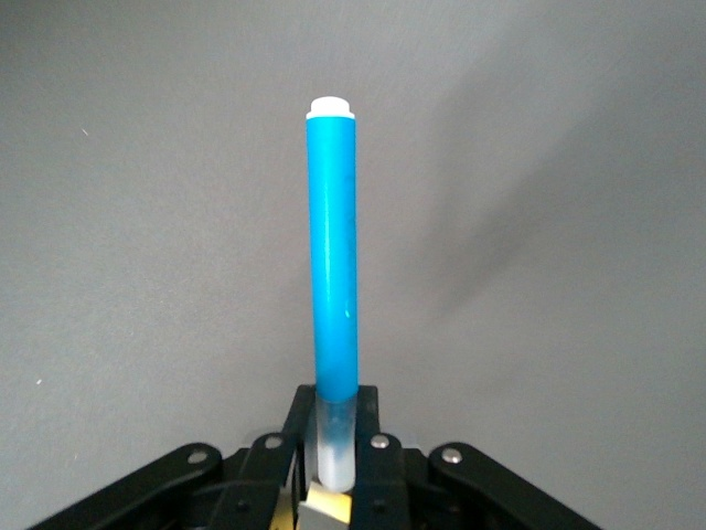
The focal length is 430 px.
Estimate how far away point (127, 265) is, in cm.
27.1
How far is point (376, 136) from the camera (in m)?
0.26
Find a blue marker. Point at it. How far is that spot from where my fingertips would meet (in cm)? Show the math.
Where the fingertips would meet: pixel (328, 422), depth ≈ 16.4 cm
Blue marker: pixel (329, 120), depth ≈ 12.6 cm
Forward = object depth − fingertip depth = 12.6 − 16.4 = -3.8 cm
Right of the fingertips ≈ 0.3 cm
Down from the fingertips ≈ -10.3 cm
Distance = √(forward² + right² + down²) = √((-3.8)² + 0.3² + (-10.3)²) = 11.0 cm
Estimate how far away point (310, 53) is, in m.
0.25
